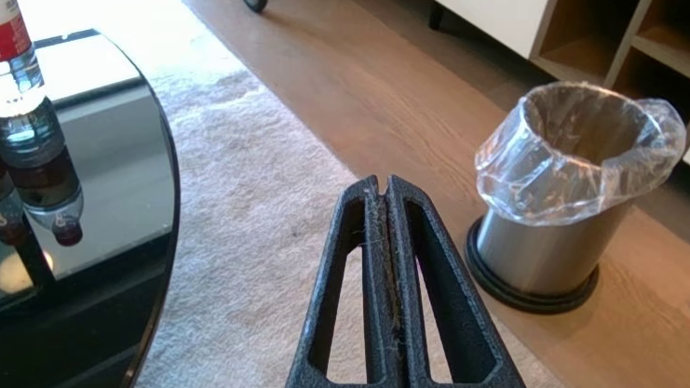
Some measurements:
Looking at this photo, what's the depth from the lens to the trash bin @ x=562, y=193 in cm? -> 78.7 cm
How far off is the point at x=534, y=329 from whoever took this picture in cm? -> 97.4 cm
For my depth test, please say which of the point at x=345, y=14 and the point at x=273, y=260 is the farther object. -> the point at x=345, y=14
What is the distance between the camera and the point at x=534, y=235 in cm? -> 91.6 cm
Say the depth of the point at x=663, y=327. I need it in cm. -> 99.7 cm
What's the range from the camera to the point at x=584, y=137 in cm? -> 97.2 cm
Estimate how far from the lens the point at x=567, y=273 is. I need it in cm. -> 95.8 cm
